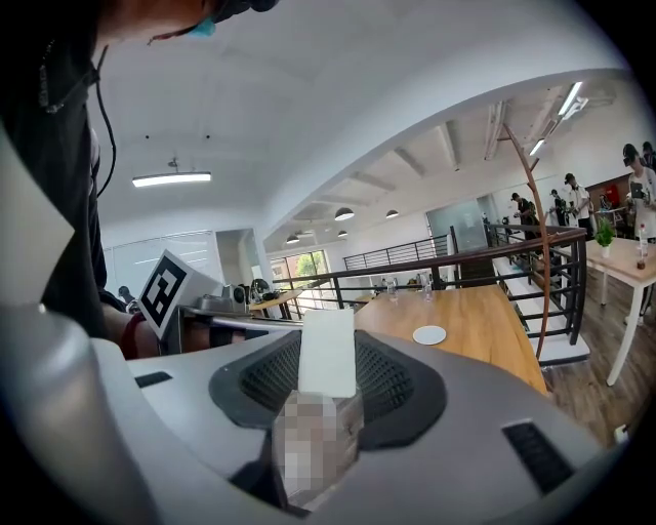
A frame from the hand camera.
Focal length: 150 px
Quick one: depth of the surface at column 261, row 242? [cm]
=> about 344.6 centimeters
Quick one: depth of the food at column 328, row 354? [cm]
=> about 9.4 centimeters
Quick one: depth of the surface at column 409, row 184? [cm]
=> about 560.8 centimeters
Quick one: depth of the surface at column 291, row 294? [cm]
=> about 249.0 centimeters
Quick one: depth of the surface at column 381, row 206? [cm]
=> about 668.2 centimeters
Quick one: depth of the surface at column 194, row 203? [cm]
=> about 252.7 centimeters
